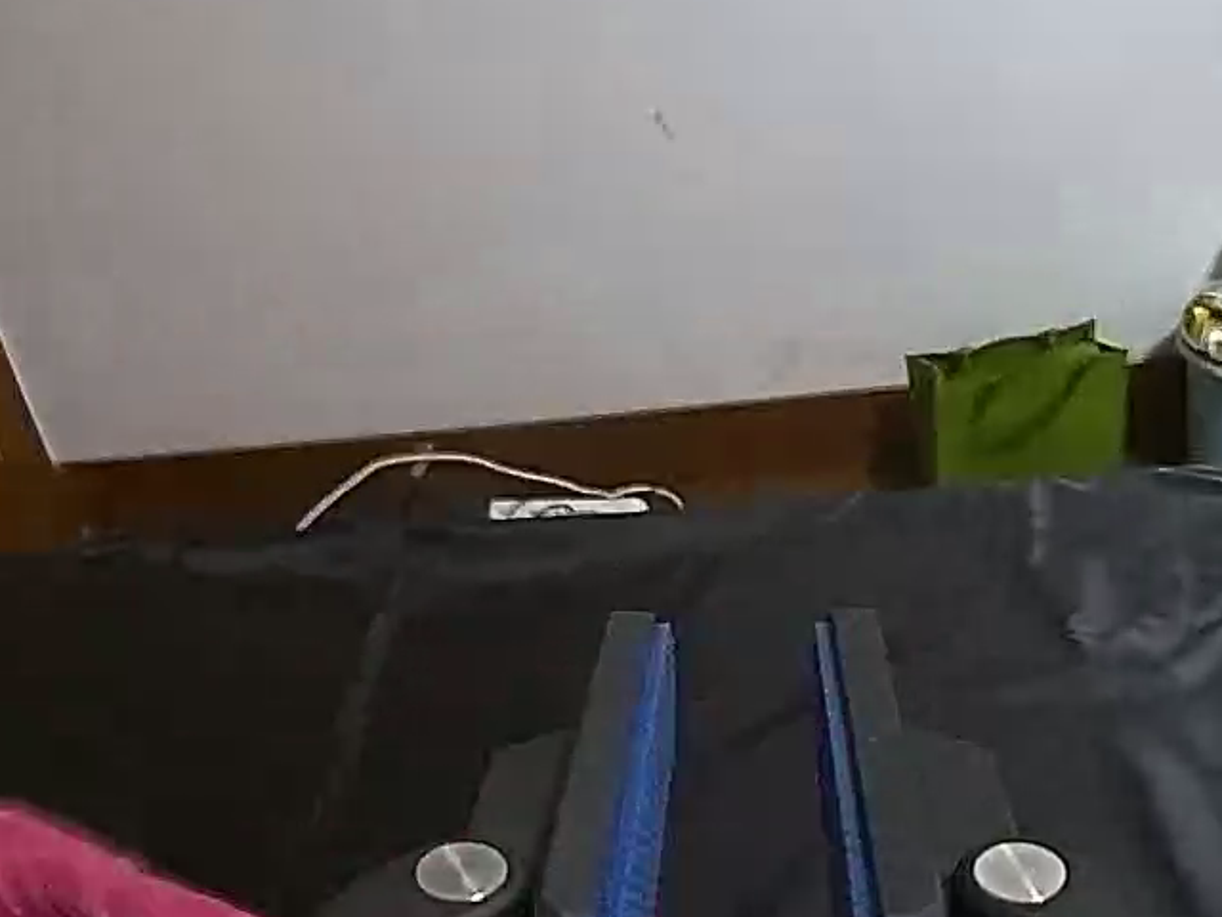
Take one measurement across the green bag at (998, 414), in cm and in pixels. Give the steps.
True size: about 32.0 cm
Opposite edges: (918, 430), (1128, 390)
Size in pixels = sqrt((1128 - 918)^2 + (430 - 390)^2) = 214 px
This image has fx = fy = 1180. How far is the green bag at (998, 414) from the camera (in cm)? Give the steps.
Distance = focal length * true size / size in pixels = 1180 * 32.0 / 214 = 176.4 cm
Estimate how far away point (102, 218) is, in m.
1.672
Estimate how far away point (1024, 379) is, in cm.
165.7
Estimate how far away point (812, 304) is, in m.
1.738
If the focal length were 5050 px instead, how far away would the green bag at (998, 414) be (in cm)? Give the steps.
Distance = focal length * true size / size in pixels = 5050 * 32.0 / 214 = 755.1 cm
